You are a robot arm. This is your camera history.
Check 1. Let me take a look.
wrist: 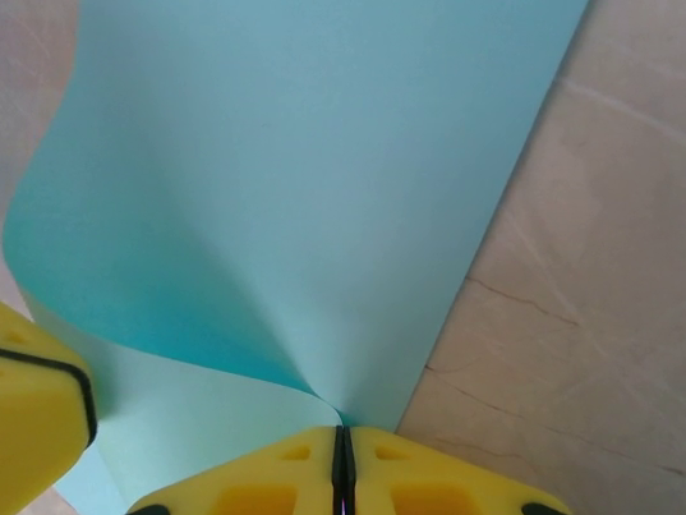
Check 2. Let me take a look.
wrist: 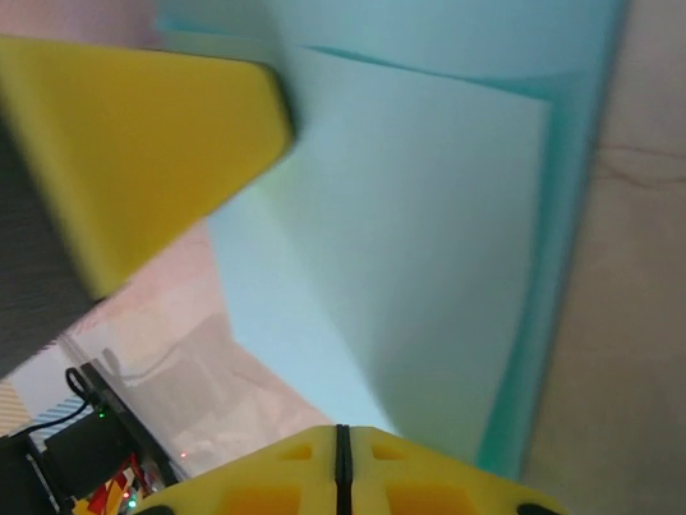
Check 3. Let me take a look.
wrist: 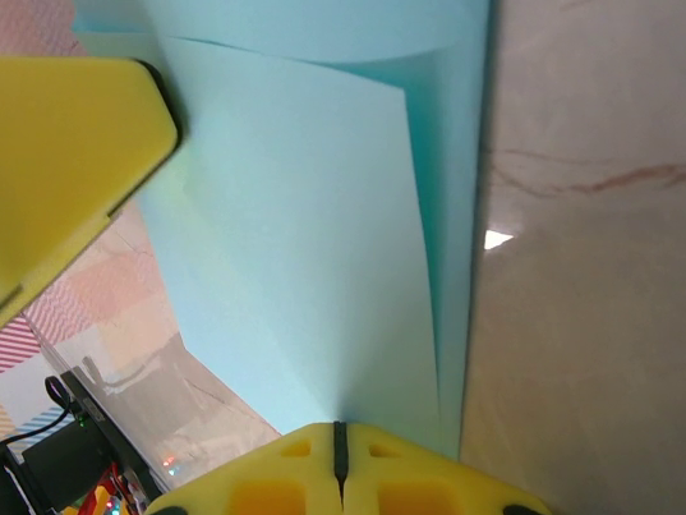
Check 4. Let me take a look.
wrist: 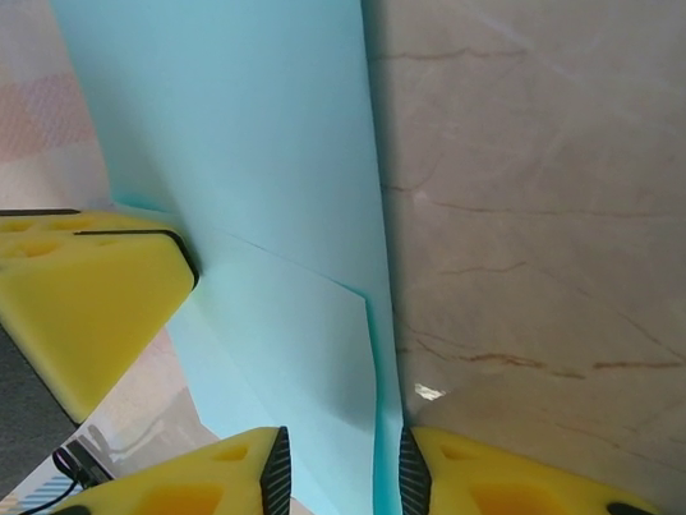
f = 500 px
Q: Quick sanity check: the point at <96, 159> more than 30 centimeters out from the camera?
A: no
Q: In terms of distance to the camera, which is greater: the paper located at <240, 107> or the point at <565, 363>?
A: the paper located at <240, 107>
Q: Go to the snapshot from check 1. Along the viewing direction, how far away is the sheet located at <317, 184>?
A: 8.5 centimeters
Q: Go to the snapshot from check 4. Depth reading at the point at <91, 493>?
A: 6.6 centimeters
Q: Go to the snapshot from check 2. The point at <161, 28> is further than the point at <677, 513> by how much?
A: 4.5 centimeters
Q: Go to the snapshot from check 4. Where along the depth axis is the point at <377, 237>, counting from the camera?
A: 7.5 centimeters
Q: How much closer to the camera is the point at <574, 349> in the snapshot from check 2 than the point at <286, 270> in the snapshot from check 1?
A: 2.6 centimeters
